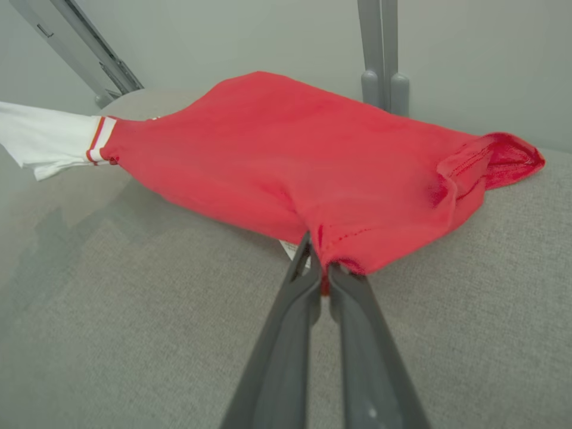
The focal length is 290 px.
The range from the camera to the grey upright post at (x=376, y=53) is 585 millimeters.
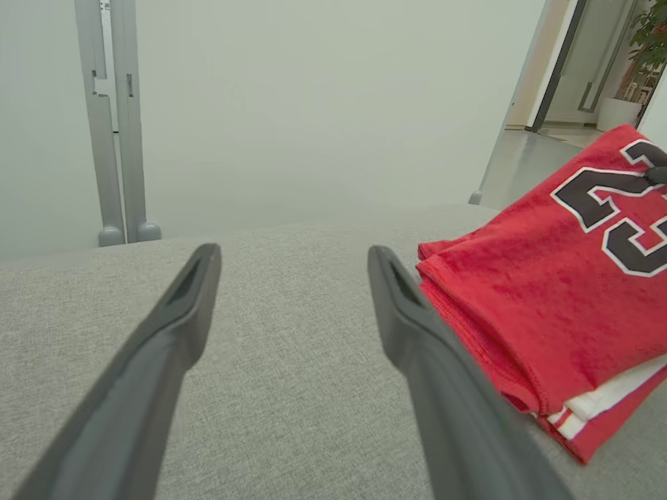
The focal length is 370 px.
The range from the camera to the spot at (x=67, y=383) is 208 millimeters.
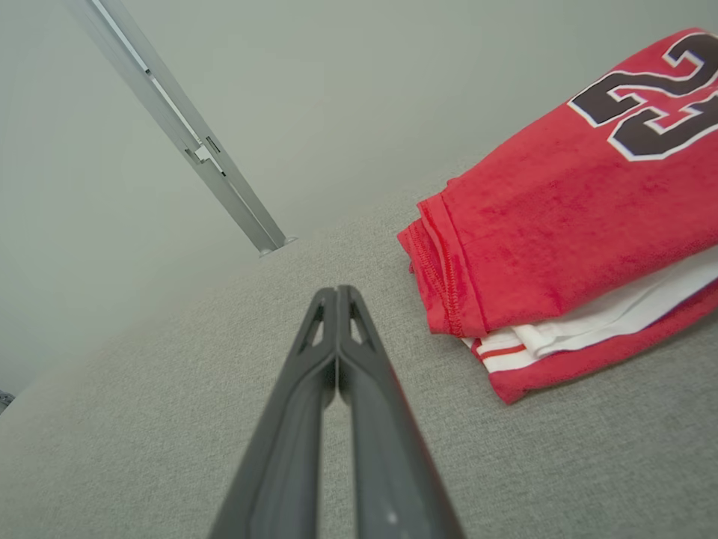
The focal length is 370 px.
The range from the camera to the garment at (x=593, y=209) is 209 millimeters.
